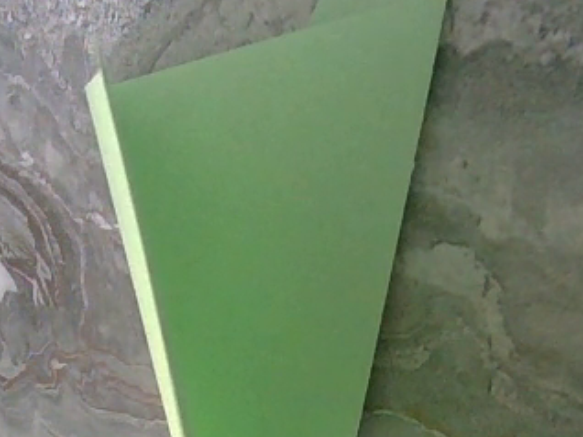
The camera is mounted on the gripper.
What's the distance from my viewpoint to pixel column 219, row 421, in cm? ~11.2 cm
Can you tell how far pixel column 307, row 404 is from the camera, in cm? ~11.4 cm
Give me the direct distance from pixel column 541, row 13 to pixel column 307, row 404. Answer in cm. ~6.5 cm
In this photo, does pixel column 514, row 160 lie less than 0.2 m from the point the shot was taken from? Yes
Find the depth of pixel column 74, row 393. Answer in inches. ~8.0 in
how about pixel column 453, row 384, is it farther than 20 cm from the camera No
